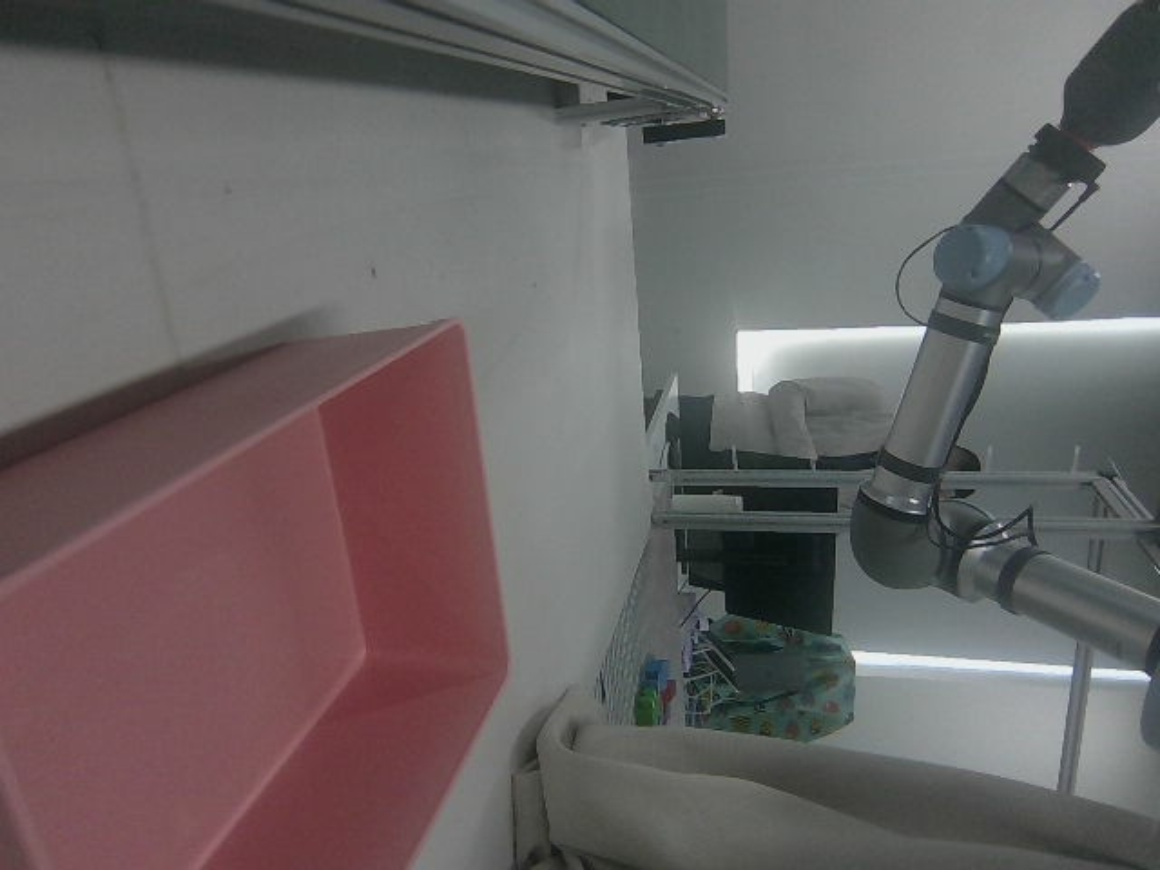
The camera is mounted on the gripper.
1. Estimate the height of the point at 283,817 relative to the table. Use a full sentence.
Measured up from the table, the point at 283,817 is at 2.5 cm.
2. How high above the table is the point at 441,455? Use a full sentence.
Relative to the table, the height of the point at 441,455 is 8.0 cm.
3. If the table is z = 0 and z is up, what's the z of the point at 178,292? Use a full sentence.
Relative to the table, the height of the point at 178,292 is 0.0 cm.
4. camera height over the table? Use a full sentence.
The lens's height over the table is 28.6 cm.
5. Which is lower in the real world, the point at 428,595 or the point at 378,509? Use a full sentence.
The one that's lower is the point at 378,509.
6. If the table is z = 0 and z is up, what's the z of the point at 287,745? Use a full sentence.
The point at 287,745 is 0.0 cm above the table.
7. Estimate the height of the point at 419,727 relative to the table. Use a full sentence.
The point at 419,727 is 6.6 cm above the table.
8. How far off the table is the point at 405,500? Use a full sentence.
The point at 405,500 is 5.0 cm above the table.
